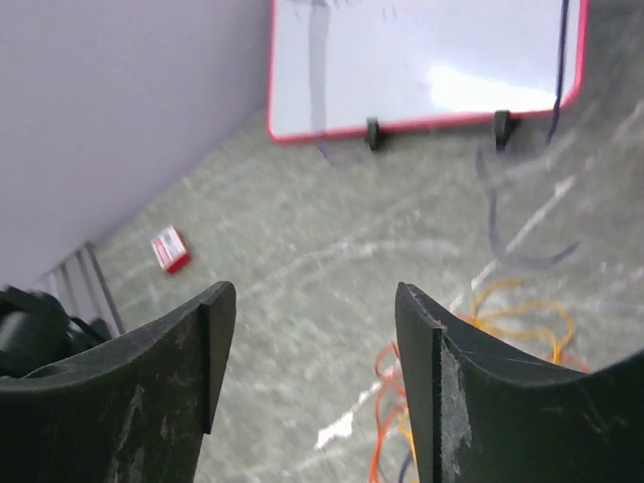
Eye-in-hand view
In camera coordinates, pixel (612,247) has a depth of 341 millimeters.
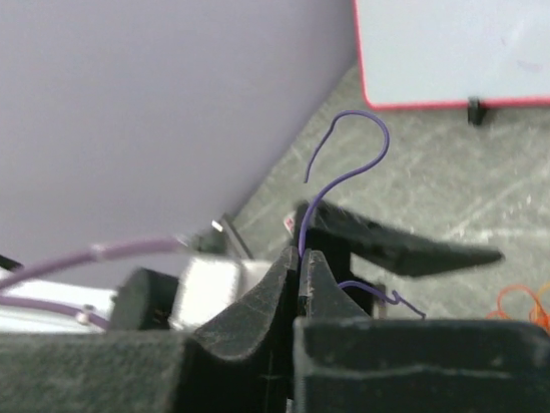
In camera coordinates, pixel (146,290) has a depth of 277 millimeters.
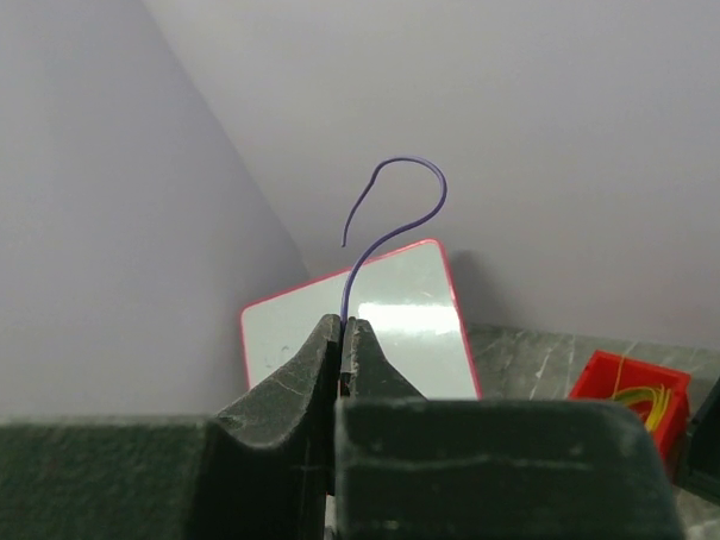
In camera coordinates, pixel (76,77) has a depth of 778 millimeters.
